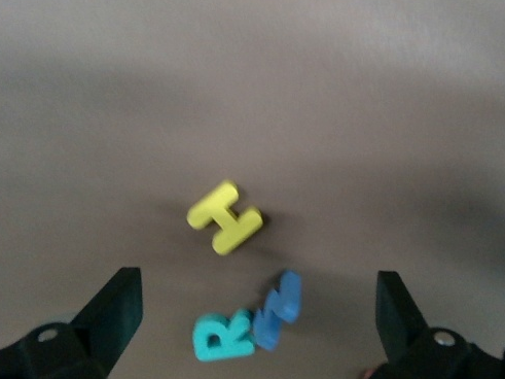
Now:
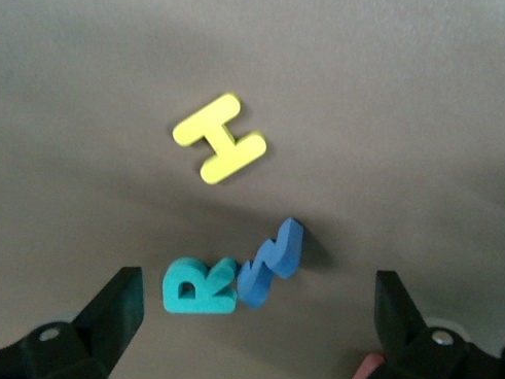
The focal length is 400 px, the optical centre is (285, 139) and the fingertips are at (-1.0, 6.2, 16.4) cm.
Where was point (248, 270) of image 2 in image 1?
[260, 317]
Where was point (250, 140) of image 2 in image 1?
[248, 215]
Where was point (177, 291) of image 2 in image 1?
[205, 342]
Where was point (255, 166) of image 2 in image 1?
[256, 236]
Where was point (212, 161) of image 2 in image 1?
[220, 235]
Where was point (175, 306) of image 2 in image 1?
[205, 354]
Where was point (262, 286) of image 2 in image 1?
[273, 330]
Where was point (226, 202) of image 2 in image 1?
[237, 268]
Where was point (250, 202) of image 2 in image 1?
[255, 264]
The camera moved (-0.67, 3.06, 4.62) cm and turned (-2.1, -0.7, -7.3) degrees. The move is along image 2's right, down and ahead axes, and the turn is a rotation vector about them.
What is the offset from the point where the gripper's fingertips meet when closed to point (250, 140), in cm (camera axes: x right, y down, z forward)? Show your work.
In image 1: (248, 215)
Lens distortion: small
Without the rotation = (248, 215) rotated by (2.1, 0.7, 7.3) degrees = (245, 195)
Parallax in y = 195 − 140 = 55 px
Pixels from centre = 195 − 139 = 56 px
Depth = (focal length × move down − pixels from centre × move ahead) ÷ parallax = (400 × 3.06 − 56 × 4.62) ÷ 55 = (1224 − 258.72) ÷ 55 = 965.28 ÷ 55 = 17.6 cm
Right of the camera = (x − centre x) × depth ÷ focal length = (250 − 285) × 17.6 ÷ 400 = -1.5 cm
Down from the camera = (y − centre y) × depth ÷ focal length = (140 − 139) × 17.6 ÷ 400 = 0.0 cm
Offset = (right, down, depth) − fingertips = (-1.5, 0.0, 17.6) − (-1.0, 6.2, 16.4) = (-0.5, -6.2, 1.2) cm
Between the fingers? no
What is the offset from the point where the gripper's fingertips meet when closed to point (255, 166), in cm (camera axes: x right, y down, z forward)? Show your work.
In image 1: (256, 236)
Lens distortion: small
Without the rotation = (256, 236) rotated by (2.1, 0.7, 7.3) degrees = (250, 216)
Parallax in y = 216 − 166 = 50 px
Pixels from centre = 216 − 139 = 77 px
Depth = (focal length × move down − pixels from centre × move ahead) ÷ parallax = (400 × 3.06 − 77 × 4.62) ÷ 50 = (1224 − 355.74) ÷ 50 = 868.26 ÷ 50 = 17.4 cm
Right of the camera = (x − centre x) × depth ÷ focal length = (255 − 285) × 17.4 ÷ 400 = -1.3 cm
Down from the camera = (y − centre y) × depth ÷ focal length = (166 − 139) × 17.4 ÷ 400 = 1.2 cm
Offset = (right, down, depth) − fingertips = (-1.3, 1.2, 17.4) − (-1.0, 6.2, 16.4) = (-0.3, -5.0, 1.0) cm
Between the fingers? no
